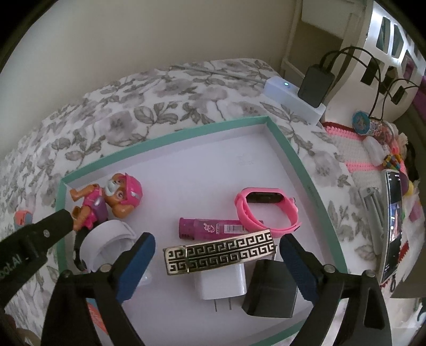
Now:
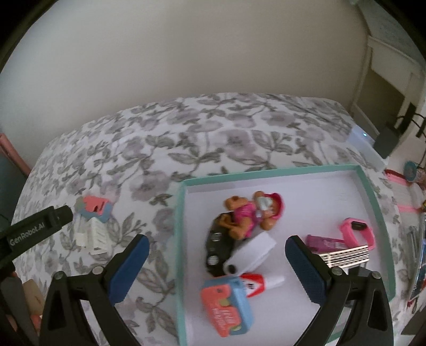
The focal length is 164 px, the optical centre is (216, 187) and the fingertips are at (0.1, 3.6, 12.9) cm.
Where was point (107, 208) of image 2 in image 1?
[28, 219]
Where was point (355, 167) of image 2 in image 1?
[261, 119]
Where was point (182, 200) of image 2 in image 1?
[62, 198]
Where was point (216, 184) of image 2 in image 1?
[88, 175]
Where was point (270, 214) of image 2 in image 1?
[117, 199]
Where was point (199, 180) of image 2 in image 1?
[73, 174]
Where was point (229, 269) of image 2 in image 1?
[83, 264]
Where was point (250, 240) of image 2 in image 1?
[89, 232]
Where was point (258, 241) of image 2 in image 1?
[94, 232]
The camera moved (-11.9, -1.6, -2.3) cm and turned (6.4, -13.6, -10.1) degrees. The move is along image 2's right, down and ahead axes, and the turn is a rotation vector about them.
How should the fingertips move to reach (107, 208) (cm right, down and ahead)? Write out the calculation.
In image 1: (28, 219)
Lens distortion: too large to triangulate
Estimated depth ≈ 22.5 cm
Right of the camera ≈ -17.8 cm
Down from the camera ≈ 3.4 cm
From the fingertips = (right, down, depth) − fingertips = (-17.8, 3.4, 22.5) − (0.1, 3.6, 12.9) = (-17.9, -0.2, 9.6) cm
Between the fingers? no
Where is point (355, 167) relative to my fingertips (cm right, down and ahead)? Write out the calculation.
In image 1: (261, 119)
Lens distortion: too large to triangulate
Estimated depth ≈ 20.0 cm
Right of the camera ≈ 23.3 cm
Down from the camera ≈ -3.4 cm
From the fingertips = (right, down, depth) − fingertips = (23.3, -3.4, 20.0) − (0.1, 3.6, 12.9) = (23.2, -7.0, 7.1) cm
Between the fingers? no
